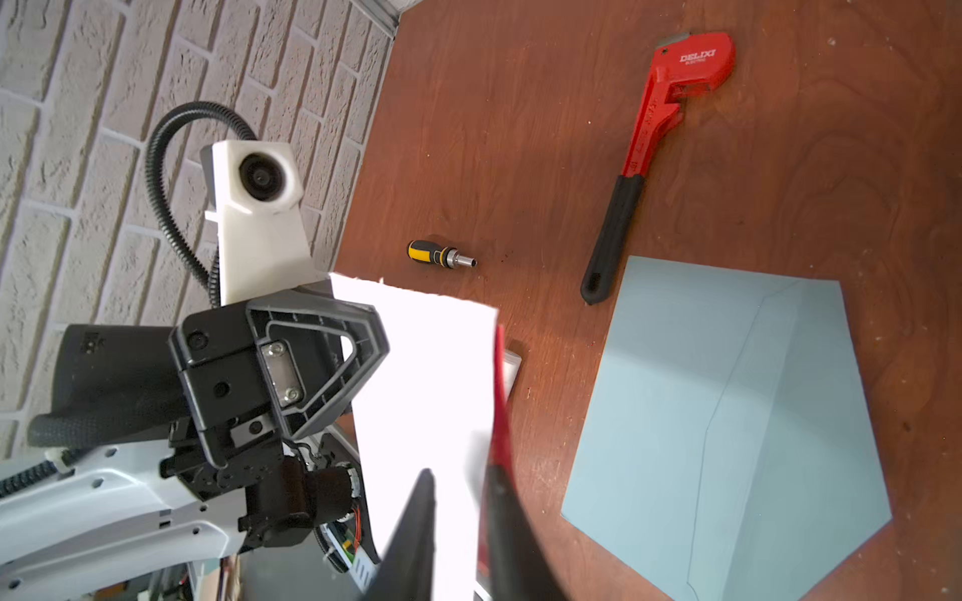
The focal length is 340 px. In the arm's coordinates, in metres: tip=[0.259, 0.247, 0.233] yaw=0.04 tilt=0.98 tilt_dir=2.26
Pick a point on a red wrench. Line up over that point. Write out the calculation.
Red wrench: at (651, 130)
Where the gripper would land: (478, 479)
Error right in the image ≈ 0.031 m
Error up in the image ≈ 0.221 m
Image right, in the arm's axes = (cos(yaw), sin(yaw)) = (cos(0.04), sin(0.04)) = (0.999, 0.040)
Image up, in the arm's axes = (-sin(yaw), cos(yaw)) = (-0.040, 0.999)
Move = error right × image right + error up × image up = 0.031 × (0.999, 0.040) + 0.221 × (-0.040, 0.999) = (0.022, 0.222) m
Goal = tip + move = (0.259, 0.247) + (0.022, 0.222) = (0.281, 0.469) m
Length of the move = √(0.022² + 0.222²) = 0.223 m
Lined up already (within 0.02 m)? 0.223 ≥ 0.02, so no
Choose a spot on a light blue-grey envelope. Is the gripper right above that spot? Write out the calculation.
Light blue-grey envelope: at (728, 416)
Where the gripper would land: (478, 479)
Error right in the image ≈ 0.046 m
Error up in the image ≈ 0.005 m
Image right, in the arm's axes = (cos(yaw), sin(yaw)) = (cos(0.04), sin(0.04)) = (0.999, 0.040)
Image up, in the arm's axes = (-sin(yaw), cos(yaw)) = (-0.040, 0.999)
Move = error right × image right + error up × image up = 0.046 × (0.999, 0.040) + 0.005 × (-0.040, 0.999) = (0.046, 0.007) m
Goal = tip + move = (0.259, 0.247) + (0.046, 0.007) = (0.305, 0.254) m
Length of the move = √(0.046² + 0.007²) = 0.047 m
Lined up (within 0.02 m)? 0.047 ≥ 0.02, so no
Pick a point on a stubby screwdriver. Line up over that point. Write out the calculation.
Stubby screwdriver: at (440, 255)
Where the gripper would land: (478, 479)
Error right in the image ≈ -0.214 m
Error up in the image ≈ 0.177 m
Image right, in the arm's axes = (cos(yaw), sin(yaw)) = (cos(0.04), sin(0.04)) = (0.999, 0.040)
Image up, in the arm's axes = (-sin(yaw), cos(yaw)) = (-0.040, 0.999)
Move = error right × image right + error up × image up = -0.214 × (0.999, 0.040) + 0.177 × (-0.040, 0.999) = (-0.221, 0.168) m
Goal = tip + move = (0.259, 0.247) + (-0.221, 0.168) = (0.038, 0.415) m
Length of the move = √((-0.221)² + 0.168²) = 0.278 m
Lined up already (within 0.02 m)? 0.278 ≥ 0.02, so no
